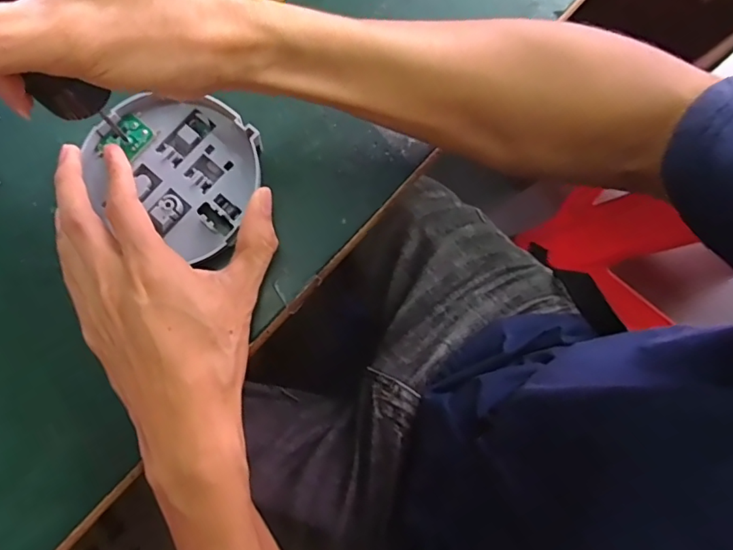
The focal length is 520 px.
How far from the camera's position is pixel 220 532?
0.251 metres

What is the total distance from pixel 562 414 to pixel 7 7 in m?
0.357

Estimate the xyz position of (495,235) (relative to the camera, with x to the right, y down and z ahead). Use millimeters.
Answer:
(132, -45, 584)

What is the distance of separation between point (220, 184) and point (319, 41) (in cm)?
11.8

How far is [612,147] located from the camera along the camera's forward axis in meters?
0.272

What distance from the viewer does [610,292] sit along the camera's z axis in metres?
0.980

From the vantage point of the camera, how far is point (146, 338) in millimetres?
240

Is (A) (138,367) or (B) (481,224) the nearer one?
(A) (138,367)

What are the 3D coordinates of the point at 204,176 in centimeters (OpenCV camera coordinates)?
(-9.6, -5.8, 28.9)

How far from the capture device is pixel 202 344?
0.247 m

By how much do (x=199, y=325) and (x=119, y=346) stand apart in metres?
0.044

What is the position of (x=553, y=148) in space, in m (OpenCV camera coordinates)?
(0.090, -0.065, 0.271)

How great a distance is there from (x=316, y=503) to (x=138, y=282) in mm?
317

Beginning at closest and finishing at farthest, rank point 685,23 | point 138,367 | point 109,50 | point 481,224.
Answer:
point 109,50
point 138,367
point 481,224
point 685,23

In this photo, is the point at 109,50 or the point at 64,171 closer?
the point at 109,50

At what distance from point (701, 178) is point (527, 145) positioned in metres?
0.072

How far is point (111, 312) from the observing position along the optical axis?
244 mm

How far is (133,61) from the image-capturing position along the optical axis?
0.539 feet

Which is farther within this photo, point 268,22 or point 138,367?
point 138,367

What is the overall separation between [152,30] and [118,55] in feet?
0.048

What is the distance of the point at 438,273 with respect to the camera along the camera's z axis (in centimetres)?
54.2

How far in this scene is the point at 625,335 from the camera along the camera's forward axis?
44.9cm

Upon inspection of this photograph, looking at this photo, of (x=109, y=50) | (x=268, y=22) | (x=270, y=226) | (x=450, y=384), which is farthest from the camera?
(x=450, y=384)
